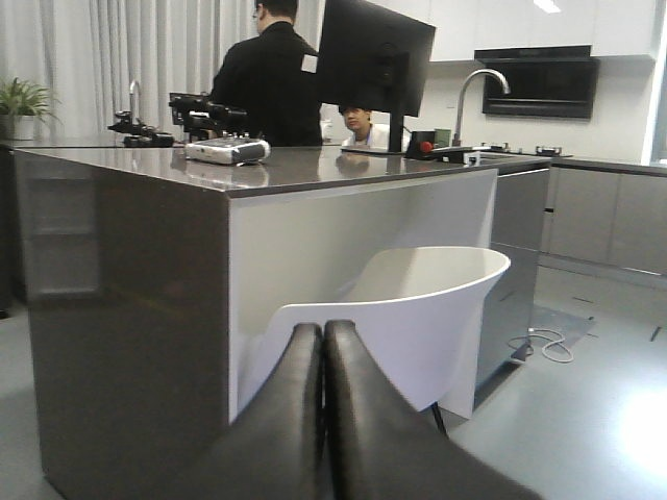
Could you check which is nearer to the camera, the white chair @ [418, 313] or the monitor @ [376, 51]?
The white chair.
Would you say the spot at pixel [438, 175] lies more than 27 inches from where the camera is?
Yes.
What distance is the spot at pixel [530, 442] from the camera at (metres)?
About 1.803 metres.
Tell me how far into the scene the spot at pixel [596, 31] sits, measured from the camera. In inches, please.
About 163.6 inches.
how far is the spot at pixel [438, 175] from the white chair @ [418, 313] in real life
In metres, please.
About 0.574 metres.
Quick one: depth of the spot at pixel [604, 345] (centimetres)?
About 269.4 centimetres.
